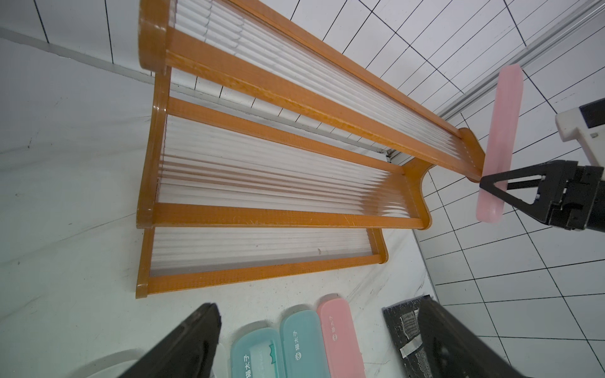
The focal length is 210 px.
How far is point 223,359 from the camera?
0.30 meters

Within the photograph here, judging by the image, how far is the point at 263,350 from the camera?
1.067 feet

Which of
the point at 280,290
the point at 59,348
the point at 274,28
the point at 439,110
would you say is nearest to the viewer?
the point at 274,28

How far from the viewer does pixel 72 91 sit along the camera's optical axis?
32.6 centimetres

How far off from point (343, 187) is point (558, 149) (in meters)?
0.56

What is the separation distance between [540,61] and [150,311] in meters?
0.96

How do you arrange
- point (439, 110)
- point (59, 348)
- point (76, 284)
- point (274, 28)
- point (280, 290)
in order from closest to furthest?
point (274, 28), point (59, 348), point (76, 284), point (280, 290), point (439, 110)

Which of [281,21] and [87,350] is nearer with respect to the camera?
[281,21]

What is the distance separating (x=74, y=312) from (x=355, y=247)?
1.580 ft

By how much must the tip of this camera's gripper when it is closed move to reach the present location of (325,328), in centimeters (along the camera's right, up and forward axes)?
(2.9, -19.8, 31.1)

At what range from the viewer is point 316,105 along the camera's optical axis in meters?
0.17

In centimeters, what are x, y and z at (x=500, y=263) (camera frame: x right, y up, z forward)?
(50.0, -18.2, 55.7)

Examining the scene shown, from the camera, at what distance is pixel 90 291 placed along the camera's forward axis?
255mm

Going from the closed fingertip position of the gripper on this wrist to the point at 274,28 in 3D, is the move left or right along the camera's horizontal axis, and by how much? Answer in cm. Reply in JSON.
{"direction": "left", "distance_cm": 3.1}

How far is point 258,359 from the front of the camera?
31.7 cm

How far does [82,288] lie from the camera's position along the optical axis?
0.25m

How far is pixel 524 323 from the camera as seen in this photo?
513mm

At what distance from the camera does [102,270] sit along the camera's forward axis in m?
0.27

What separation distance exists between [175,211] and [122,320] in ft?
0.58

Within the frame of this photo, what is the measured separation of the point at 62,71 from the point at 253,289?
44.2 centimetres

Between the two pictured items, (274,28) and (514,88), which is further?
(514,88)

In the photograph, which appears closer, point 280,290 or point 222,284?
point 222,284

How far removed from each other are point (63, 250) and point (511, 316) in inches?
34.72

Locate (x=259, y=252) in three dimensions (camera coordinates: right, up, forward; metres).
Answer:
(-0.092, -0.108, 0.388)

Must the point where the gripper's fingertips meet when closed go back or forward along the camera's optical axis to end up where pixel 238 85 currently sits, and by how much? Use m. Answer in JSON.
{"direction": "forward", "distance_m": 0.039}

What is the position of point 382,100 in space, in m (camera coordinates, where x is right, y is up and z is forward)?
(0.085, 0.097, 0.249)

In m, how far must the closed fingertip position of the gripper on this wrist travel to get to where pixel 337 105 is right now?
0.15
